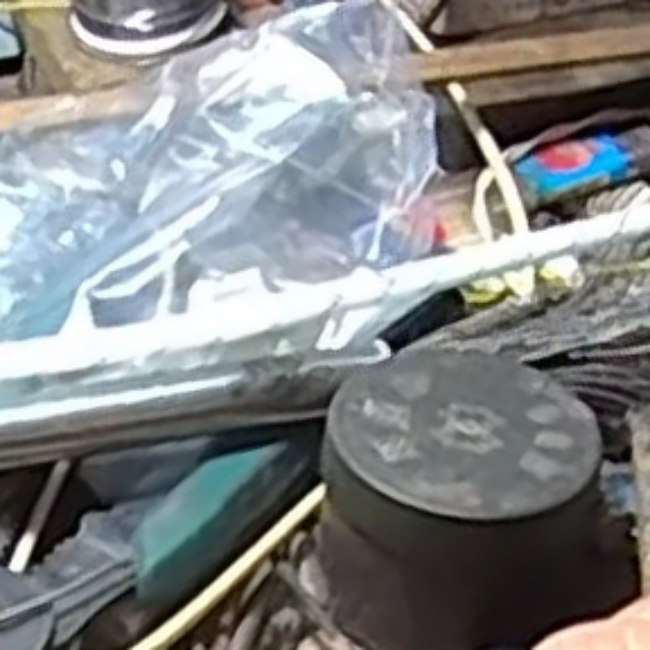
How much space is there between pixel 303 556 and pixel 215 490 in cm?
3.0

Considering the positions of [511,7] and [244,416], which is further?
[511,7]

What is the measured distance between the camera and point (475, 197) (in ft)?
1.508

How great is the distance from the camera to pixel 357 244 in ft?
1.248

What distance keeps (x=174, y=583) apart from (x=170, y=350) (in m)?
0.053

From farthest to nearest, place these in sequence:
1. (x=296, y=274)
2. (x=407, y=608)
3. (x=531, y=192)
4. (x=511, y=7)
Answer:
(x=511, y=7)
(x=531, y=192)
(x=296, y=274)
(x=407, y=608)

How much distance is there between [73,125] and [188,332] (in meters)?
0.086

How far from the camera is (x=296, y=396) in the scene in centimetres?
35.9

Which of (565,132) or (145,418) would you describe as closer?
(145,418)

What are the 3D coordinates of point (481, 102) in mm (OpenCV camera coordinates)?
(48, -68, 471)

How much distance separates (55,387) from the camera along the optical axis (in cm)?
34.8

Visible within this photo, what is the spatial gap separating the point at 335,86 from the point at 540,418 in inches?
4.13

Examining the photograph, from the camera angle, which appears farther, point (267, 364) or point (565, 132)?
point (565, 132)

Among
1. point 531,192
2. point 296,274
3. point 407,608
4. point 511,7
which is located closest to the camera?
point 407,608

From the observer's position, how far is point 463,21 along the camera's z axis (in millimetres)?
503

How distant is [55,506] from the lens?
352 mm

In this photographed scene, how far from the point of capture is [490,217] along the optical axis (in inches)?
18.02

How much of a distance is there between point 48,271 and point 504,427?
0.122 meters

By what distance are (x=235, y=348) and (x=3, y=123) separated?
0.108 metres

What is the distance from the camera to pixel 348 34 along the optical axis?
1.296 ft

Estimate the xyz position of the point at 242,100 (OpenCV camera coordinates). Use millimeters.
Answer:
(-21, -57, 392)

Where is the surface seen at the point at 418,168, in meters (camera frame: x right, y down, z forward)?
(0.024, -0.040, 0.391)

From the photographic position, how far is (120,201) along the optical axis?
38.8 centimetres
